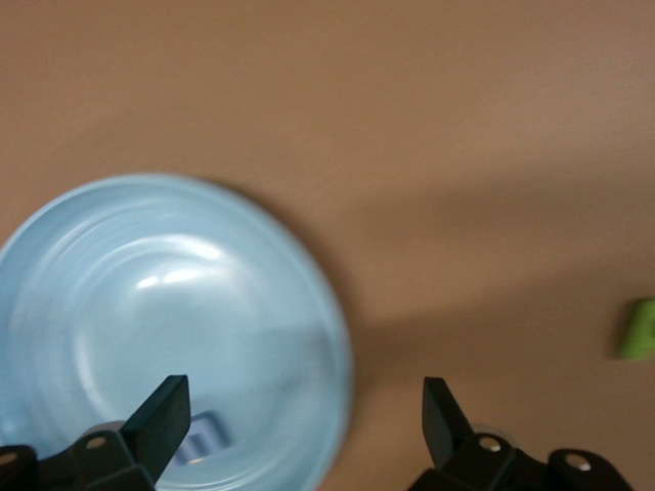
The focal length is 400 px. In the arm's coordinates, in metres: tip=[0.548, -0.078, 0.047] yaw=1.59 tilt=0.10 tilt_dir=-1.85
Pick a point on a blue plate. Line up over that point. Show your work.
Blue plate: at (154, 297)
Spot straight below the gripper: (317, 368)
Gap right in the picture ≈ -0.092 m
Gap up in the picture ≈ 0.034 m
Picture right, in the arm's axes = (cos(yaw), sin(yaw)) = (cos(1.59), sin(1.59)) = (-0.019, 1.000)
Picture up, in the arm's axes = (-sin(yaw), cos(yaw)) = (-1.000, -0.019)
Move = gap right × picture right + gap up × picture up = -0.092 × (-0.019, 1.000) + 0.034 × (-1.000, -0.019) = (-0.032, -0.093) m
Goal = tip + move = (0.548, -0.078) + (-0.032, -0.093) = (0.516, -0.171) m
Length of the move = √((-0.032)² + (-0.093)²) = 0.098 m
Lined up to begin with (within 0.02 m)? 0.098 ≥ 0.02, so no
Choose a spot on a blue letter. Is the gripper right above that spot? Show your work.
Blue letter: at (203, 438)
Spot straight below the gripper: (317, 368)
Gap right in the picture ≈ -0.065 m
Gap up in the picture ≈ -0.043 m
Picture right, in the arm's axes = (cos(yaw), sin(yaw)) = (cos(1.59), sin(1.59)) = (-0.019, 1.000)
Picture up, in the arm's axes = (-sin(yaw), cos(yaw)) = (-1.000, -0.019)
Move = gap right × picture right + gap up × picture up = -0.065 × (-0.019, 1.000) + (-0.043) × (-1.000, -0.019) = (0.044, -0.064) m
Goal = tip + move = (0.548, -0.078) + (0.044, -0.064) = (0.592, -0.142) m
Length of the move = √(0.044² + (-0.064)²) = 0.078 m
Lined up (within 0.02 m)? 0.078 ≥ 0.02, so no
